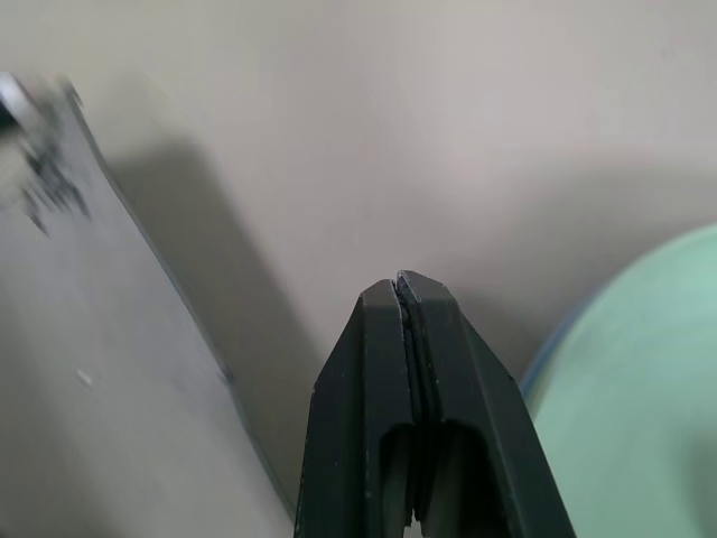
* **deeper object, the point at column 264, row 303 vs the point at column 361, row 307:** the point at column 264, row 303
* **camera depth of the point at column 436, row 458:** 6 centimeters
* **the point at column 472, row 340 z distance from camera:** 7 centimeters
